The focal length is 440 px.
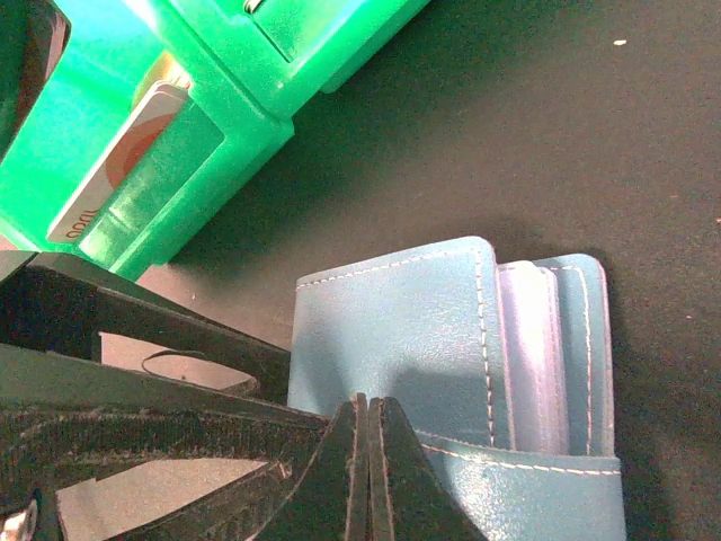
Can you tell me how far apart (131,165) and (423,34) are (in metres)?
0.115

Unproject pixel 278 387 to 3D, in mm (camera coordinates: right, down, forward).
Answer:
(-22, 37, 139)

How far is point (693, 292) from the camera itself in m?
0.088

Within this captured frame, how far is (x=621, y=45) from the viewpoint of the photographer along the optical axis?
0.109m

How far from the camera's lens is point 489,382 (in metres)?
0.088

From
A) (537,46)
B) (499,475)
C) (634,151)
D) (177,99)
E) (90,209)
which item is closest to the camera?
(499,475)

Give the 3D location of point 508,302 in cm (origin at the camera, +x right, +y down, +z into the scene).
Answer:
(3.3, 0.7, 9.4)

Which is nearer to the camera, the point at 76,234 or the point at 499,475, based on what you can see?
the point at 499,475

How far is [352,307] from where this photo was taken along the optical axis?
0.379ft

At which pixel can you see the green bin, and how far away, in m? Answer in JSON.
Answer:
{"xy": [259, 102], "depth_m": 0.140}

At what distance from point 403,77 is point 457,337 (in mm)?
98

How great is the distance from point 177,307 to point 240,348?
21 millimetres

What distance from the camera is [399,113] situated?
0.489 ft

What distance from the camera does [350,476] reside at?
68 millimetres

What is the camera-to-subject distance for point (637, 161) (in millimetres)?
100

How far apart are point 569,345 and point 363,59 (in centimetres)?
12.1

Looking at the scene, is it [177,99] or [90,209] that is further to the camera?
[90,209]

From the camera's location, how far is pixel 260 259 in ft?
0.573

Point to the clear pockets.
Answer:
(527,349)
